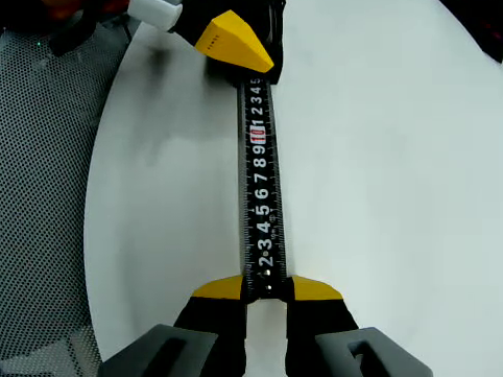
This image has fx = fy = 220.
Operator: How wide is the tape measure where the fingers would close on it in centimeters? Format: JSON
Robot: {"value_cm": 2.2}
Operator: Quick one: depth of the tape measure in centimeters? Format: JSON
Robot: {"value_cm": 11.5}
